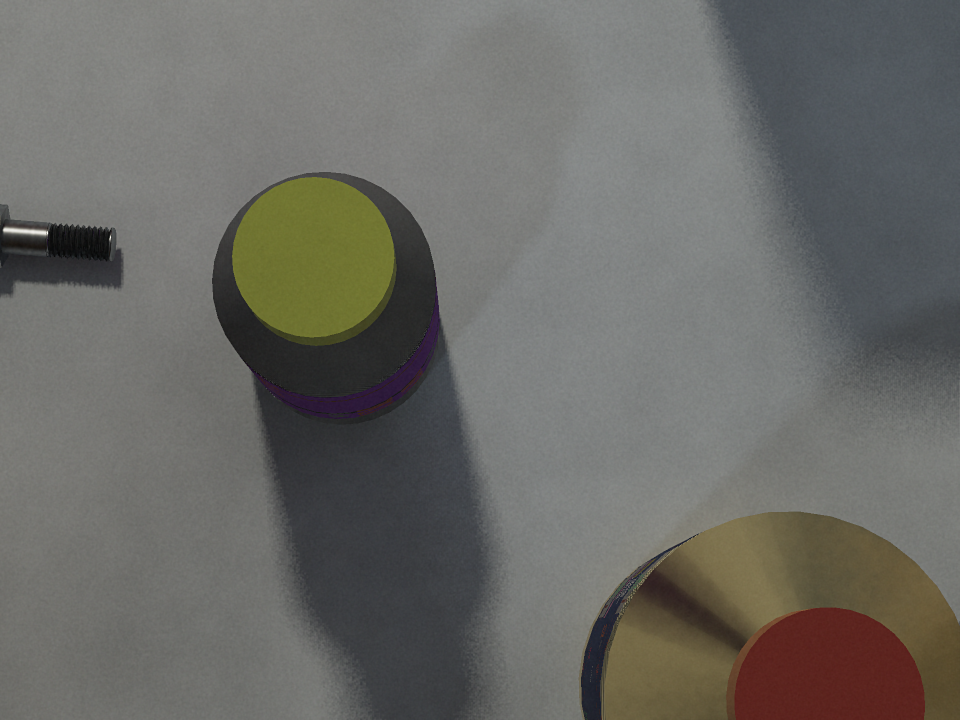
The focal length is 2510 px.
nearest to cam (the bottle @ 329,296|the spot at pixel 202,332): the bottle @ 329,296
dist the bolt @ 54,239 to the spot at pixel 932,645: 22.8 centimeters
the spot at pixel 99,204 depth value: 56.8 centimeters
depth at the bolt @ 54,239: 55.9 centimeters
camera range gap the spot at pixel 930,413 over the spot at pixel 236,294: 8.1 centimeters
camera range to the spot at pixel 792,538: 43.8 centimeters
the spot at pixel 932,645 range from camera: 43.1 centimeters
